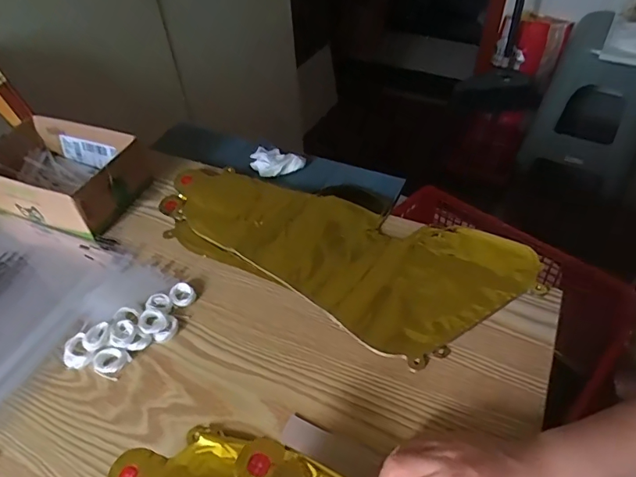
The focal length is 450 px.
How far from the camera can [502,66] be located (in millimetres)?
2057

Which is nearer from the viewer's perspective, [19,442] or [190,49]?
[19,442]

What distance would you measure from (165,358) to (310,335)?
5.66 inches

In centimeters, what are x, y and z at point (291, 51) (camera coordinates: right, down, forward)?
(-8.1, -57.7, 140.2)

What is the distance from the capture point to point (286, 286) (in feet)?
1.625

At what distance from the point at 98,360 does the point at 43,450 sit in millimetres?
84

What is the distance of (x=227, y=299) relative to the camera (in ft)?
1.605

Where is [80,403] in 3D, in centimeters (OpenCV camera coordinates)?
(-21.9, 15.1, 41.8)

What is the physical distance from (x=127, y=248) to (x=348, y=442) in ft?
1.138

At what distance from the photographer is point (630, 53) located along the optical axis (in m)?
1.516

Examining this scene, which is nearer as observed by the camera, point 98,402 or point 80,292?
point 98,402

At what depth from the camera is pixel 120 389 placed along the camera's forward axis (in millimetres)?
425

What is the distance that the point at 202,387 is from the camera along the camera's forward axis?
0.420 meters

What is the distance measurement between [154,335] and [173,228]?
0.161 meters

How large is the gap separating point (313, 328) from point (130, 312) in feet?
0.629

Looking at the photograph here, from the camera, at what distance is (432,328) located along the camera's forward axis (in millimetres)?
447

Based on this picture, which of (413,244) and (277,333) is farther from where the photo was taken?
(413,244)

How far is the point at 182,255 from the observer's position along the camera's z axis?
21.26 inches

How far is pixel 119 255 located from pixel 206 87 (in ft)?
3.076

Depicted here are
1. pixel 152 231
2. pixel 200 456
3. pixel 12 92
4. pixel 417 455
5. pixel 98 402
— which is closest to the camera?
pixel 417 455

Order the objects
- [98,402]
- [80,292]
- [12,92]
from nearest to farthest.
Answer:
[98,402] → [80,292] → [12,92]

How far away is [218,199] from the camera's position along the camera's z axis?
23.48 inches

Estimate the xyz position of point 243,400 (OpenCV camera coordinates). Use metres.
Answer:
(-0.067, 0.146, 0.409)
